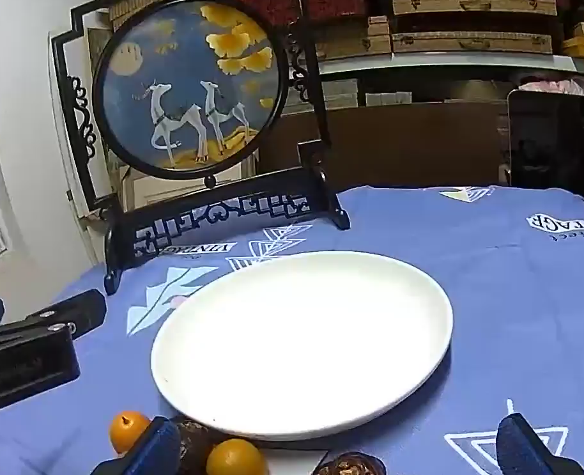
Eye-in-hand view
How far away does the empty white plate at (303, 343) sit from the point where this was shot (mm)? 332 millimetres.
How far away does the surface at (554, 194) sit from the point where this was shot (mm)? 613 millimetres.
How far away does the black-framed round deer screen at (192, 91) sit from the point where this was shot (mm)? 569 millimetres.
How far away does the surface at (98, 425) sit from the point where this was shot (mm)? 282 millimetres.
